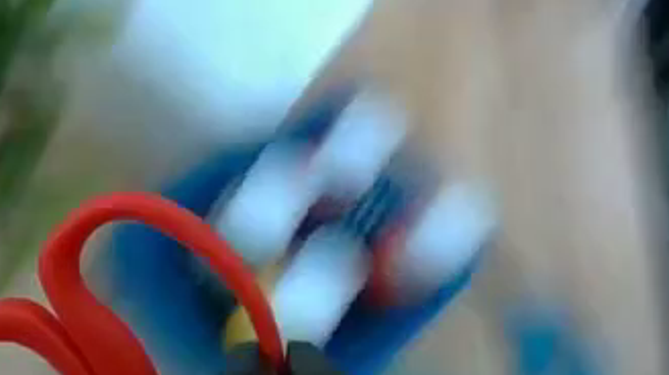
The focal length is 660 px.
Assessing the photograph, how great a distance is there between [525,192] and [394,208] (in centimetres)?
17.3

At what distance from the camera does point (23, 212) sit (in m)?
0.28

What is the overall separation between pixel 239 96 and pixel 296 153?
0.215 ft

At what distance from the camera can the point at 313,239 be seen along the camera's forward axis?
240mm

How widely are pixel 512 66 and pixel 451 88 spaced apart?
0.06m

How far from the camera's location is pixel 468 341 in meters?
0.37

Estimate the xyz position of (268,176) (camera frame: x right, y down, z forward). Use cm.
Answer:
(-2.4, -0.4, 23.5)

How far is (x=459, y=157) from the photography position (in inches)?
16.54

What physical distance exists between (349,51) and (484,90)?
0.316 ft

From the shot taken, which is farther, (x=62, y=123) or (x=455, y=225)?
(x=62, y=123)

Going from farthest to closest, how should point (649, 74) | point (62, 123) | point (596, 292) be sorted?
point (649, 74) > point (596, 292) > point (62, 123)

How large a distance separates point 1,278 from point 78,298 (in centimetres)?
20.2

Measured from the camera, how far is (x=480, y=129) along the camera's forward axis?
43.7 cm

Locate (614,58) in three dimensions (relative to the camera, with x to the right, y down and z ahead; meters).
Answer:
(0.197, -0.091, 0.529)

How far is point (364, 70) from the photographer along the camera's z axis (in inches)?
16.20

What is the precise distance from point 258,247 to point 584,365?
9.73 inches

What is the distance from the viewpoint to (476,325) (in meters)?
0.38

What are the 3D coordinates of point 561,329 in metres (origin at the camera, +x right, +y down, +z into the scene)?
(0.129, 0.083, 0.404)

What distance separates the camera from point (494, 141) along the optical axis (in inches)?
17.30

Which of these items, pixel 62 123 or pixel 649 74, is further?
pixel 649 74

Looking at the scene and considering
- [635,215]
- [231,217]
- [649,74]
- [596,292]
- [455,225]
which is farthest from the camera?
[649,74]

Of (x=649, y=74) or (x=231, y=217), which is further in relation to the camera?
(x=649, y=74)

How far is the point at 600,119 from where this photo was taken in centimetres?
49.4
